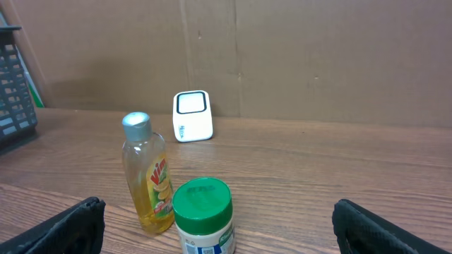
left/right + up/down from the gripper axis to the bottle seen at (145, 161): 94 mm left, 80 mm down.
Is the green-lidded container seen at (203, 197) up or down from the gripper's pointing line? Down.
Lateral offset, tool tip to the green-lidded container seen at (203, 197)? 24 mm left.
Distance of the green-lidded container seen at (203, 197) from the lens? 251 mm.
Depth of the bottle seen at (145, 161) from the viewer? 271 mm.
